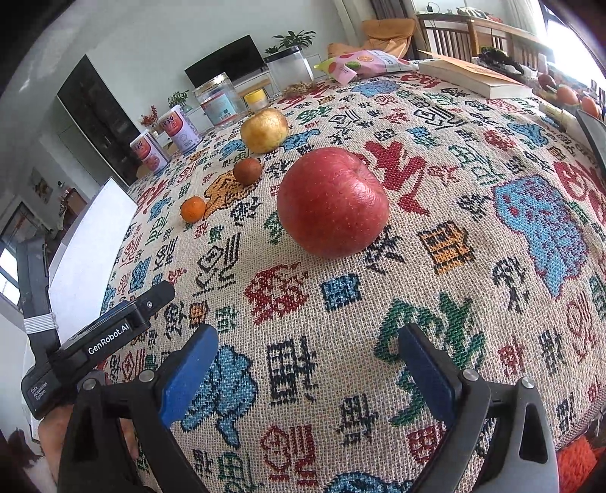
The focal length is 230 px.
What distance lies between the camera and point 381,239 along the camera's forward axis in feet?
0.492

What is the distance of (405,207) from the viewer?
157 mm

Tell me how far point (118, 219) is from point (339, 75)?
20.38 inches

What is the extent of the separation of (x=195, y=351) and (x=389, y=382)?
0.307 ft

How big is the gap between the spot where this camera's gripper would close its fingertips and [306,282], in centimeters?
3.3

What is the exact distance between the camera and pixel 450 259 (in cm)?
12.4

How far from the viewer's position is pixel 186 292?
0.191 meters

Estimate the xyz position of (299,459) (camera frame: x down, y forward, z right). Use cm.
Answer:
(10.6, 9.2, -0.4)

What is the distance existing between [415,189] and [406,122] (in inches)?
4.78

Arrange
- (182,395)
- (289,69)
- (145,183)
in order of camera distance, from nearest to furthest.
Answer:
1. (182,395)
2. (289,69)
3. (145,183)

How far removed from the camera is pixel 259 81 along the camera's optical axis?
6.661 ft

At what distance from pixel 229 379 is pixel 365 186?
142mm

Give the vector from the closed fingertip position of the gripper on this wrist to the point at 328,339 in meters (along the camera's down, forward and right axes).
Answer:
(0.008, -0.003, 0.011)

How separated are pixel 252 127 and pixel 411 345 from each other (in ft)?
0.928

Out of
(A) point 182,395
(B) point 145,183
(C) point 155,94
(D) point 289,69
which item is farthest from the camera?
(C) point 155,94

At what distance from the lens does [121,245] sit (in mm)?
338

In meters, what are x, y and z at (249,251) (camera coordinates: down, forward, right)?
(-0.007, 0.189, -0.047)

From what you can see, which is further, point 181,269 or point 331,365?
point 181,269

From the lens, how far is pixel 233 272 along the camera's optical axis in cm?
18.3

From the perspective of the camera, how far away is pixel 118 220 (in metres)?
0.340

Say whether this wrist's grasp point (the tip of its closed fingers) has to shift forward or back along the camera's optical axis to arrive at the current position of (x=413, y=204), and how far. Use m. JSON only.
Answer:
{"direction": "forward", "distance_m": 0.027}

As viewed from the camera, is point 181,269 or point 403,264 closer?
point 403,264

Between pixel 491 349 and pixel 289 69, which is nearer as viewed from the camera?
pixel 491 349

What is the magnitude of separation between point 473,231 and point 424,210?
3.9 centimetres

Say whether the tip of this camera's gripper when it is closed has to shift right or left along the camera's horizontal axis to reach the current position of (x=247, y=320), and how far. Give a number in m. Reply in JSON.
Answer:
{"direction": "left", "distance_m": 0.042}

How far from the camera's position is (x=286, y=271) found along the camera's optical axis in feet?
0.540

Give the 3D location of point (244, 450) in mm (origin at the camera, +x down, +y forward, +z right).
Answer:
(113, 101, -37)
